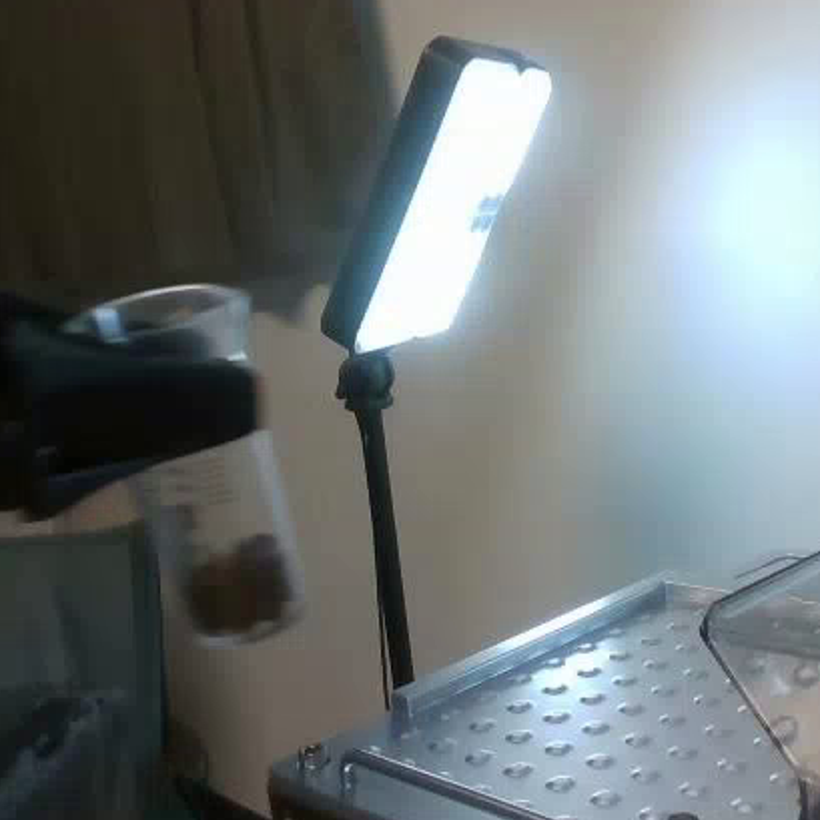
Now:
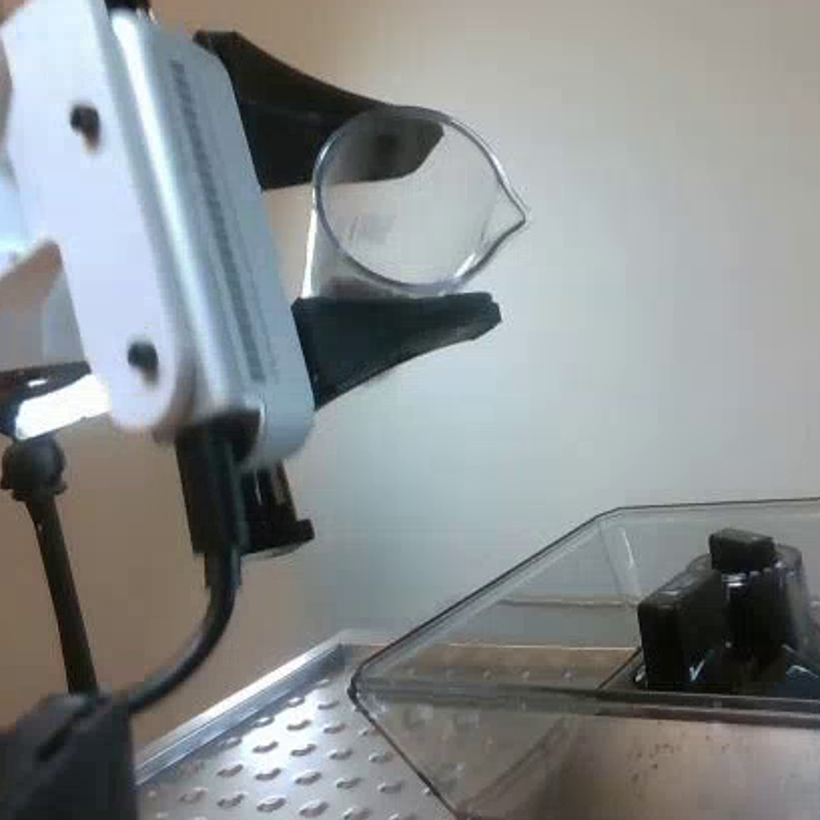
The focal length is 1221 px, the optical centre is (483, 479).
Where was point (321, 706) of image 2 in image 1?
[645, 641]
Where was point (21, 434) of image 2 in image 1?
[359, 347]
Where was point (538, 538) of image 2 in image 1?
out of view
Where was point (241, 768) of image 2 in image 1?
[566, 689]
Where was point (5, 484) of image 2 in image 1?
[340, 394]
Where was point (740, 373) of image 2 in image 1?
out of view
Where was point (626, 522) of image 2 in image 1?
out of view
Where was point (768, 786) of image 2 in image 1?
out of view
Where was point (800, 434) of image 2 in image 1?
out of view
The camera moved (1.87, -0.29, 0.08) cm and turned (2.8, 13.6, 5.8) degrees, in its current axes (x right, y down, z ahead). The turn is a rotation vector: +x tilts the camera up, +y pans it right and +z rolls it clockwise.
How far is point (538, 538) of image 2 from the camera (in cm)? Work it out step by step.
Match in image 1: out of view, so can't triangulate
Estimated depth ≈ 126.5 cm
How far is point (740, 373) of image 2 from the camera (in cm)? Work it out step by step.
Match in image 1: out of view, so can't triangulate
Estimated depth ≈ 111.0 cm
